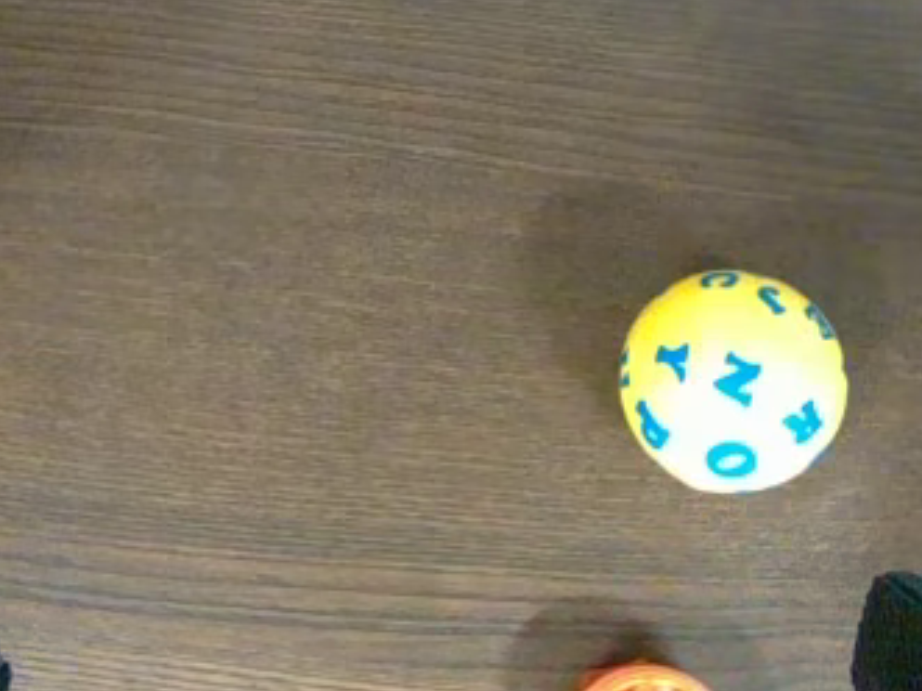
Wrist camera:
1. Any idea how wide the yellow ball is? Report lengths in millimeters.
Close to 62 millimetres.
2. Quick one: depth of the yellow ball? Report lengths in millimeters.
The yellow ball sits about 245 millimetres away.
